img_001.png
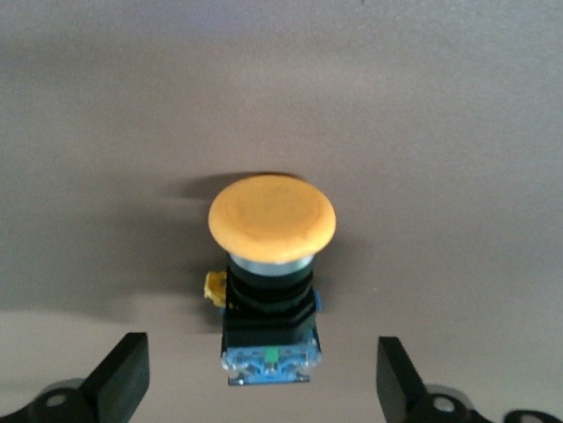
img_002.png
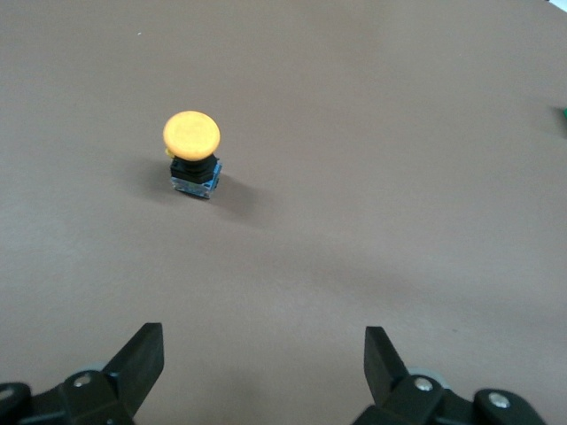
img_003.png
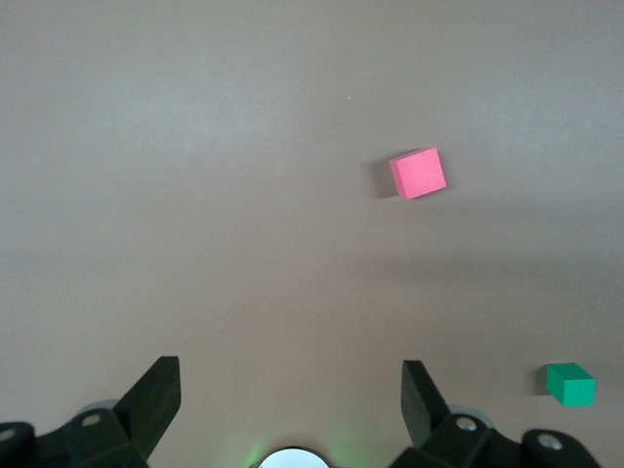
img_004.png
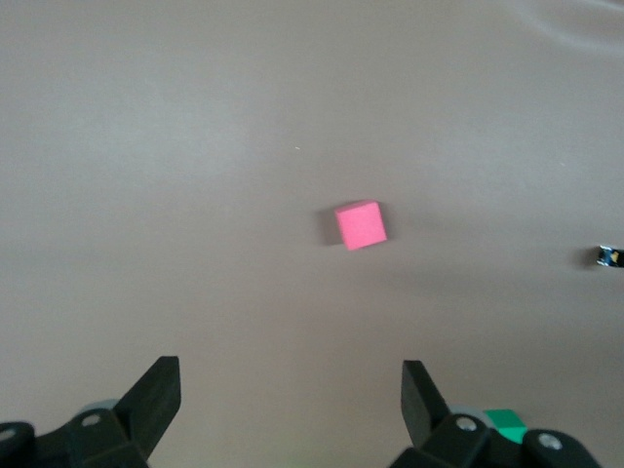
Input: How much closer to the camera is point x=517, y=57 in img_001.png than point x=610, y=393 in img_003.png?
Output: 0.553 meters
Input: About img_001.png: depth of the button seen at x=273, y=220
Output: Roughly 0.123 meters
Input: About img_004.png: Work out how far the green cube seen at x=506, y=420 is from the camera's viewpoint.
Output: Roughly 0.658 meters
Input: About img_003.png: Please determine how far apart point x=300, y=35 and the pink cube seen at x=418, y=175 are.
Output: Roughly 0.273 meters
